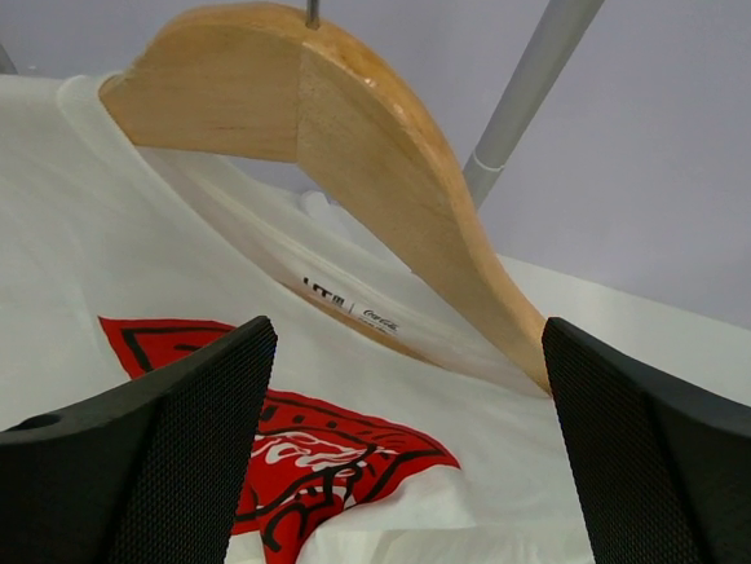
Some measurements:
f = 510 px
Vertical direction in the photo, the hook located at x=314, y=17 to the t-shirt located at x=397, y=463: down.
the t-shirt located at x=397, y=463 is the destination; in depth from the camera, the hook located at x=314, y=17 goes farther
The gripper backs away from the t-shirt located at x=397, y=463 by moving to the right.
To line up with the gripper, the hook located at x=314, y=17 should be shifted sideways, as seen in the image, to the right.
